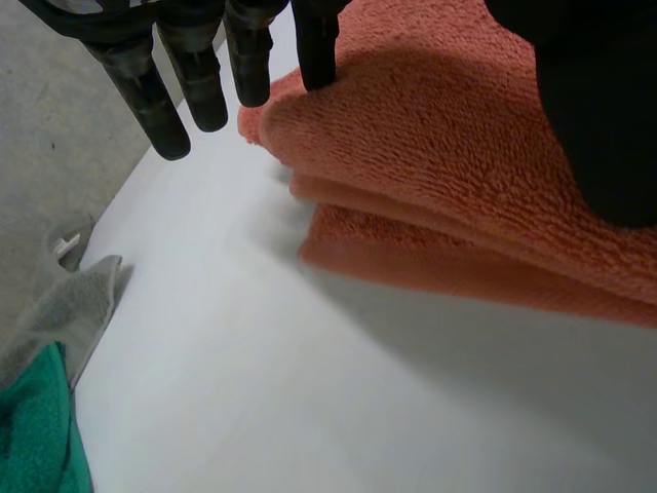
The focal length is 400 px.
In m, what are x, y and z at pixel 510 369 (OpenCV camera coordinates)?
(0.052, 0.034, 0.116)

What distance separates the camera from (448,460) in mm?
114

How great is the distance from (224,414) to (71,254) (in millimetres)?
487

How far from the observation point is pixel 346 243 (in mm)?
176

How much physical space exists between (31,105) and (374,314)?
0.59 metres

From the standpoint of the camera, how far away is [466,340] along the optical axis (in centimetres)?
12.8

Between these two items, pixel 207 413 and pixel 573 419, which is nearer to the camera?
pixel 573 419

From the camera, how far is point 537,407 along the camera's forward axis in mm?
107

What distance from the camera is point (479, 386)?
119 millimetres

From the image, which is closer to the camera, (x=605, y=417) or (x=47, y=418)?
(x=605, y=417)

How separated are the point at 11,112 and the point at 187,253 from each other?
1.375 ft

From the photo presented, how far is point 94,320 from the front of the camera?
0.35 m

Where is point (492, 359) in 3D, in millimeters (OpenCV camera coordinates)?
(49, 33, 120)

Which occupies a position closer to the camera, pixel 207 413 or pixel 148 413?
pixel 207 413

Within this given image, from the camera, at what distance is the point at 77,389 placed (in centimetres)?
31.5

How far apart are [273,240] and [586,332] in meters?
0.16

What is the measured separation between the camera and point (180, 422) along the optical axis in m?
0.20
